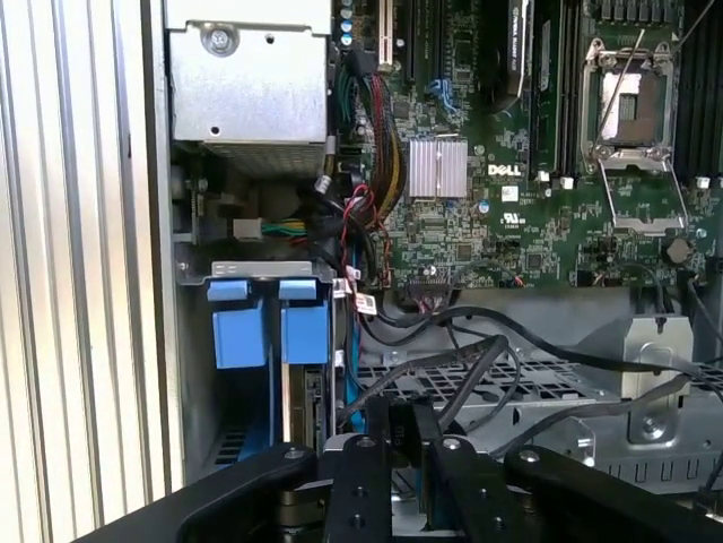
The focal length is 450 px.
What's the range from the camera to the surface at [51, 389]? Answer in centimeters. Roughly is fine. Roughly 34 cm from the viewpoint.
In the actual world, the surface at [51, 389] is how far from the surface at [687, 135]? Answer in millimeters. Somewhere around 536 mm.
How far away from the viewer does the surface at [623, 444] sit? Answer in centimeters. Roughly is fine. I'd say 29 cm.
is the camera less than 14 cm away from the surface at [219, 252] No.
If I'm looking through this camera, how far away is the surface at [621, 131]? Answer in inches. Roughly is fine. 14 in from the camera.
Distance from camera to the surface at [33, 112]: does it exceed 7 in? Yes.
